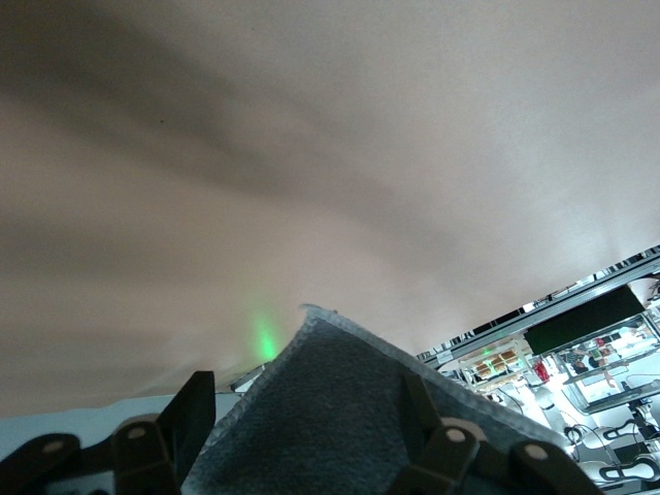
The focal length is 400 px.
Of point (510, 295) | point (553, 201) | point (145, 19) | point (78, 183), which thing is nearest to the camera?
point (145, 19)

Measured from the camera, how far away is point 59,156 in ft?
0.894

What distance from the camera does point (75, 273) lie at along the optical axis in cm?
39.3

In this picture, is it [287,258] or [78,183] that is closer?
[78,183]

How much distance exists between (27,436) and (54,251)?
57.9 cm

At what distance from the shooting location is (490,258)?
79.5 centimetres

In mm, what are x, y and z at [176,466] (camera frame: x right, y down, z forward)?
(-46, 64, 117)

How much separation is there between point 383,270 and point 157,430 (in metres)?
0.564

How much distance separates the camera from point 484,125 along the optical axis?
15.80 inches

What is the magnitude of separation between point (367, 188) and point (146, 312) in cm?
32.6

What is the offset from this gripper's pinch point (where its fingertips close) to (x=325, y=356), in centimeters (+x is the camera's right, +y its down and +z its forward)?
(0.7, -1.6, 1.4)

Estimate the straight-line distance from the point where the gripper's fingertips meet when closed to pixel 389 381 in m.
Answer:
0.035

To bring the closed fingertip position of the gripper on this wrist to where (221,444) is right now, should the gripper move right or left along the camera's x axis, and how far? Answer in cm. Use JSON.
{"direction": "left", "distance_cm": 3.4}

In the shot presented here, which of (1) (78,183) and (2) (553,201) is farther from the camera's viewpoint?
(2) (553,201)

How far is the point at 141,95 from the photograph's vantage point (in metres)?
0.254

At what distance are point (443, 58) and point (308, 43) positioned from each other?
11.4 cm

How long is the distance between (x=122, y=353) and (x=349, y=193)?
0.437m

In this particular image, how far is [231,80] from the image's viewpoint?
26.6 cm

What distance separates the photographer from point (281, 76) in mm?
276

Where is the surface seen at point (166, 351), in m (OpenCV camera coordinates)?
(-0.275, 0.164, 0.657)

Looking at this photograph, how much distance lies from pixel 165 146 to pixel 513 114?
330 millimetres

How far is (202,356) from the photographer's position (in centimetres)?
73.8

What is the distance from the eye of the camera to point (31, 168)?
0.896ft

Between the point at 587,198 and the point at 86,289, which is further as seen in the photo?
the point at 587,198

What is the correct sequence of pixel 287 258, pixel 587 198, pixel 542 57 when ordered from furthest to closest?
pixel 587 198 > pixel 287 258 > pixel 542 57

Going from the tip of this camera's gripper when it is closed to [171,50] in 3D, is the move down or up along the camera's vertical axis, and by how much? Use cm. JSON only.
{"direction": "up", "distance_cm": 18.2}

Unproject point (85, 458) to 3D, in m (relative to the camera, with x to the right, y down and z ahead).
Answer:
(-0.066, 0.055, 0.105)
